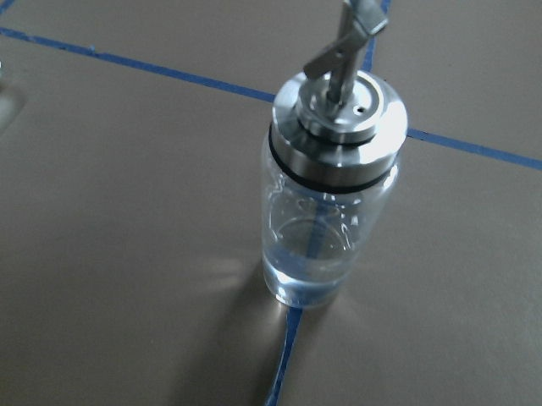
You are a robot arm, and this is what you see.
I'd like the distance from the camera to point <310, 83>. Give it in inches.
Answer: 5.6 inches
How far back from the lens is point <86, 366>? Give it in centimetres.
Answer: 25.5 centimetres
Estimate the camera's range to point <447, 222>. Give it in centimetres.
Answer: 31.2 centimetres
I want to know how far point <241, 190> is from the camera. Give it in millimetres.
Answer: 321 millimetres
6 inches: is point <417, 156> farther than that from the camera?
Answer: yes
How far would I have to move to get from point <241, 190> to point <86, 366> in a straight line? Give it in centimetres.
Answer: 16.5 centimetres
